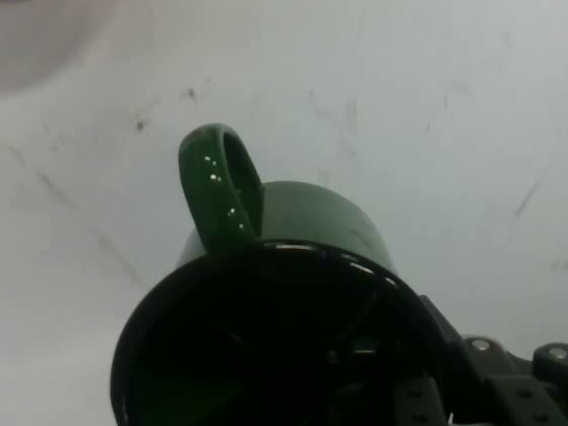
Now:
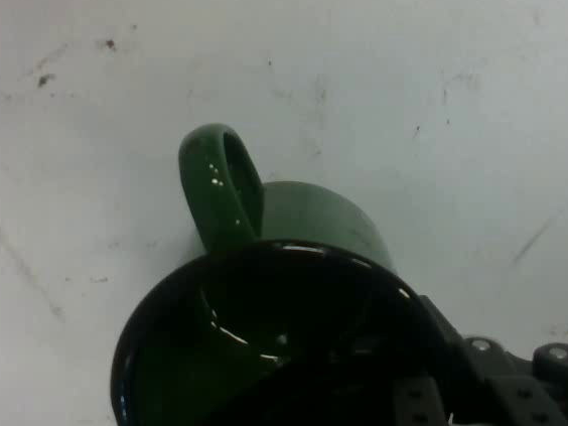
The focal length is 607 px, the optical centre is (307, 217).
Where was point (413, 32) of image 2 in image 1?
[416, 57]
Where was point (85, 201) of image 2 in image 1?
[175, 213]
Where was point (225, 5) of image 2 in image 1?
[274, 54]
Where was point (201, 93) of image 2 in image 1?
[261, 119]
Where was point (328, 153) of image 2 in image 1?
[362, 152]
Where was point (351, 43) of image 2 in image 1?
[371, 70]
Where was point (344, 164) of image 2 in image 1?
[375, 159]
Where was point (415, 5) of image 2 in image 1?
[415, 37]
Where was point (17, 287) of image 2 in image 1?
[124, 288]
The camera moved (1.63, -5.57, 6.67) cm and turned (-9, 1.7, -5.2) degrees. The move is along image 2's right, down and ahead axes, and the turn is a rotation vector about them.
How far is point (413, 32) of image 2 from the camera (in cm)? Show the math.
Same point in image 1: (416, 57)
Lens distortion: small
Without the rotation = (416, 57) rotated by (9, -1.7, 5.2) degrees = (422, -38)
Shift in y = -38 − 32 = -70 px
Pixels from centre = -38 − 217 = -255 px
Depth = (focal length × move down − pixels from centre × move ahead) / shift = (607 × (-5.57) − (-255) × 6.67) / (-70) = (-3380.99 − (-1700.85)) / (-70) = -1680.14 / (-70) = 24.0 cm
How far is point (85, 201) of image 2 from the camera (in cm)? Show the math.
Same point in image 1: (175, 213)
Lens distortion: small
Without the rotation = (175, 213) rotated by (9, -1.7, 5.2) degrees = (159, 103)
Shift in y = 103 − 201 = -98 px
Pixels from centre = 103 − 217 = -114 px
Depth = (focal length × move down − pixels from centre × move ahead) / shift = (607 × (-5.57) − (-114) × 6.67) / (-98) = (-3380.99 − (-760.38)) / (-98) = -2620.61 / (-98) = 26.7 cm
